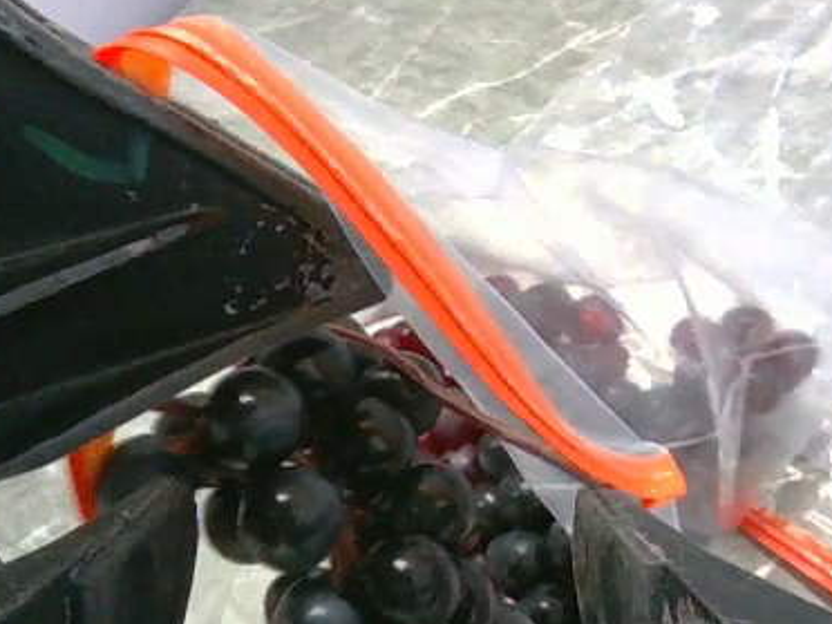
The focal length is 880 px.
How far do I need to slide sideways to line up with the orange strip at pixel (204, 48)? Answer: Roughly 2.7 cm left.
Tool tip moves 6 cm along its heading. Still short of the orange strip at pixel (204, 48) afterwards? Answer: no
